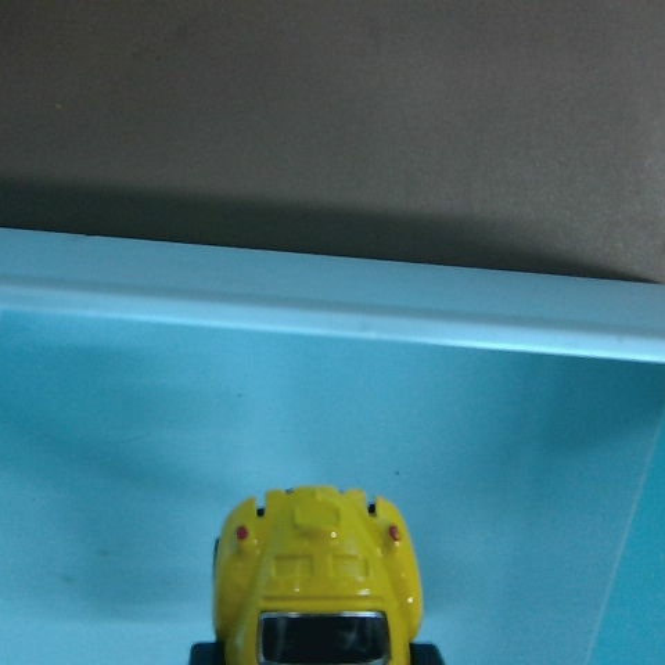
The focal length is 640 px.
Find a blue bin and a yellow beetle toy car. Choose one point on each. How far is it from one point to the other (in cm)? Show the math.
Blue bin: pixel (47, 409), depth: about 22.4 cm
Yellow beetle toy car: pixel (317, 582), depth: about 13.1 cm
Offset across the image: about 8.9 cm
Depth offset = 22.4 - 13.1 = 9.3 cm
Distance = sqrt(offset across the image^2 + depth offset^2) = sqrt(8.9^2 + 9.3^2) = 12.9 cm
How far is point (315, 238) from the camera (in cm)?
20.8
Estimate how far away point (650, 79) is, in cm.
19.6
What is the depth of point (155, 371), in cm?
22.0
